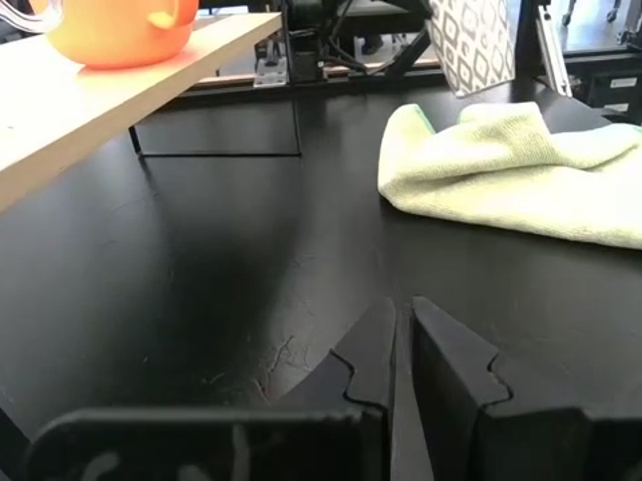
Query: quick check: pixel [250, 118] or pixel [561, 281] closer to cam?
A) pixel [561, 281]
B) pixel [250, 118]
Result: A
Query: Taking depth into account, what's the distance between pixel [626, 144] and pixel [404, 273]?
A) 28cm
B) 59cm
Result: A
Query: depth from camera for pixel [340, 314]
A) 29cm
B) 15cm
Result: A
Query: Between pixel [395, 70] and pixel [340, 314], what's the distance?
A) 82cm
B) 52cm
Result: B
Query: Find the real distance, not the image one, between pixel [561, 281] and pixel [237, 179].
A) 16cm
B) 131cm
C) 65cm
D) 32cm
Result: D
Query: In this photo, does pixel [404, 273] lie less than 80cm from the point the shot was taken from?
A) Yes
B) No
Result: A
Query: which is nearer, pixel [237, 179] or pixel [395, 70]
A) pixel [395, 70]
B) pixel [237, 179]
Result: B
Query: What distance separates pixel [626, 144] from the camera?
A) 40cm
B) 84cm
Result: A
